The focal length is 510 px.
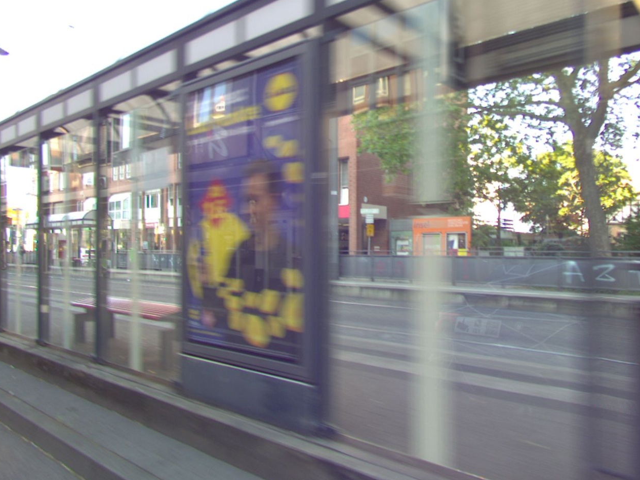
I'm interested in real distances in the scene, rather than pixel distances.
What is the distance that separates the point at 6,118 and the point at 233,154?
4406mm

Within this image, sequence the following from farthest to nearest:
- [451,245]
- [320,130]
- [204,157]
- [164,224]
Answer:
[164,224] → [204,157] → [320,130] → [451,245]

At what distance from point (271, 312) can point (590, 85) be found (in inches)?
362

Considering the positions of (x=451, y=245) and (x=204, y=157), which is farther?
(x=204, y=157)

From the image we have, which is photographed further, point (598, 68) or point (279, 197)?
point (279, 197)

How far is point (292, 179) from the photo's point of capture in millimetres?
2941

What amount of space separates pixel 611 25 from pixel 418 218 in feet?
3.41

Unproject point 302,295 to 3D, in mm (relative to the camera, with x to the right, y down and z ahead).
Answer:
(-484, 1527, 14574)

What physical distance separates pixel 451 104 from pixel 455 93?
5 centimetres

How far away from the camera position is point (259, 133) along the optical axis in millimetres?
3125

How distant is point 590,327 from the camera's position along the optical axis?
8377 mm

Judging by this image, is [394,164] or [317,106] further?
[317,106]

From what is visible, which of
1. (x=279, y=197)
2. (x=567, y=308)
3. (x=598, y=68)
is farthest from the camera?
(x=567, y=308)

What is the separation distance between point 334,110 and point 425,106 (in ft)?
1.91

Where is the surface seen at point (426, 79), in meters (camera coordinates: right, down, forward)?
(0.49, -0.71, 2.32)

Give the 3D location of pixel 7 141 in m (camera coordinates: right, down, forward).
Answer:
(-3.75, -1.15, 6.30)

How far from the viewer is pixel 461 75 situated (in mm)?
2251

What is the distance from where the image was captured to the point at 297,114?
9.32 feet

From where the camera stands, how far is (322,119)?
272 centimetres

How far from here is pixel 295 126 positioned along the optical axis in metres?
2.89

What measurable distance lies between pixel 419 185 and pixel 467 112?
0.38 metres

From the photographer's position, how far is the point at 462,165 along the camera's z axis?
7.38 ft

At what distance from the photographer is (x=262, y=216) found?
122 inches
